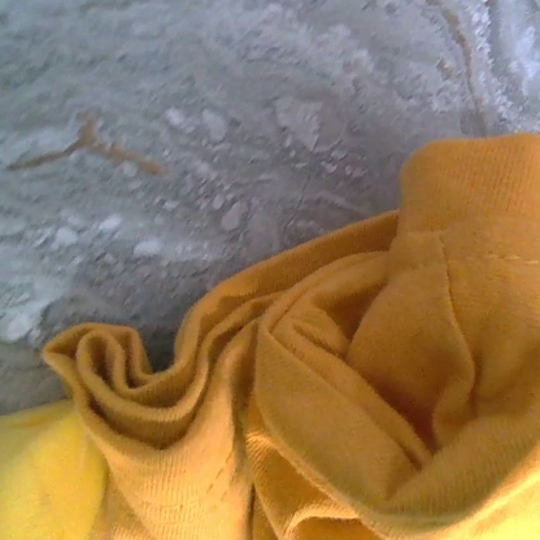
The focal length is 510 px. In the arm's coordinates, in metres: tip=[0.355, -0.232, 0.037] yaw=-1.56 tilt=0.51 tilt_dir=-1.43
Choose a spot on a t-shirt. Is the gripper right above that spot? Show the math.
T-shirt: pixel (451, 345)
Where the gripper would land: (334, 420)
Gap right in the image ≈ 0.015 m
Gap up in the image ≈ 0.019 m
Image right, in the arm's axes = (cos(yaw), sin(yaw)) = (cos(-1.56), sin(-1.56)) = (0.011, -1.000)
Image up, in the arm's axes = (-sin(yaw), cos(yaw)) = (1.000, 0.011)
Move = gap right × image right + gap up × image up = 0.015 × (0.011, -1.000) + 0.019 × (1.000, 0.011) = (0.019, -0.015) m
Goal = tip + move = (0.355, -0.232) + (0.019, -0.015) = (0.374, -0.247) m
Distance to move = √(0.019² + (-0.015)²) = 0.024 m
Lined up (within 0.02 m)? 0.024 ≥ 0.02, so no
